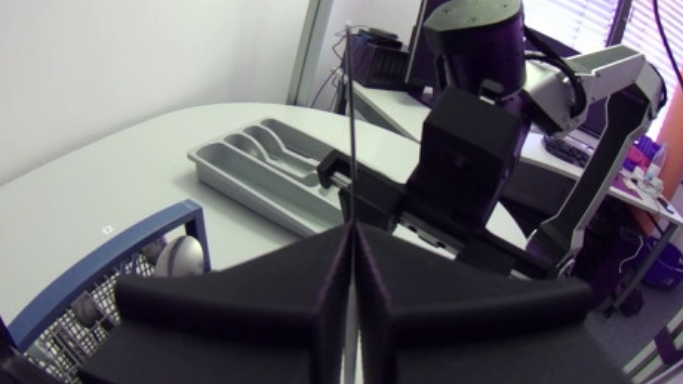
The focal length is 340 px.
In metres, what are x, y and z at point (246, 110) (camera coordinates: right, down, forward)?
(-0.283, -0.235, 0.945)

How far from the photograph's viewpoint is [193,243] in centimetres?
23.1

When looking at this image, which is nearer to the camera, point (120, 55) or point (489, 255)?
point (489, 255)

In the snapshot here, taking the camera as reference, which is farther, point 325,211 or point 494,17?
point 325,211

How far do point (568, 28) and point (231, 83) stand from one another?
221.3 centimetres

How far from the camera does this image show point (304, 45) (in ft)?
3.216

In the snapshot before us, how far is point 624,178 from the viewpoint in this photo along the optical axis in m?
1.358

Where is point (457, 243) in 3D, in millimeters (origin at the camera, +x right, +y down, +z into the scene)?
(64, 30, 179)

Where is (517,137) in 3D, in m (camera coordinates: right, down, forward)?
(0.085, -0.024, 0.144)

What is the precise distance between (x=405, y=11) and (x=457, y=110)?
2129mm

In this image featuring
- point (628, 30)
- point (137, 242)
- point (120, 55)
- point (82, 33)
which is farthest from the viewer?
point (628, 30)

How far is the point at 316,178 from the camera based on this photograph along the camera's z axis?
65.7 centimetres

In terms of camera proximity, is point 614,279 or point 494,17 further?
point 614,279

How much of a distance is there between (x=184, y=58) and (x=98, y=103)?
29.2 cm

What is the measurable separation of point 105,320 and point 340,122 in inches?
35.59

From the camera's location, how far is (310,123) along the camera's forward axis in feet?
3.197

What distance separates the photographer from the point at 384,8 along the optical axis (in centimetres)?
193.9

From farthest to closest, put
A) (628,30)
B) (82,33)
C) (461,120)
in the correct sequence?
1. (628,30)
2. (82,33)
3. (461,120)

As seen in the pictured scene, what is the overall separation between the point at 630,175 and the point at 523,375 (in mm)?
2157

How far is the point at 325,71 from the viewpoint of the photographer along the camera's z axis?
5.279 ft

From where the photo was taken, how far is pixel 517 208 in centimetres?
229.4

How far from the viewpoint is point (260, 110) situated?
37.82 inches

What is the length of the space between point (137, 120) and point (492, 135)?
85.5 cm
